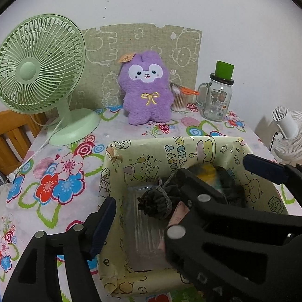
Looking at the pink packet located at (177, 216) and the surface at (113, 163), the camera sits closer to the pink packet located at (177, 216).
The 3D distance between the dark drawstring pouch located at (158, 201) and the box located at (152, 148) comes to 6.5 centimetres.
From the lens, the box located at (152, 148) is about 17.7 centimetres away.
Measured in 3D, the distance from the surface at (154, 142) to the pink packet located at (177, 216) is 8.9 centimetres.
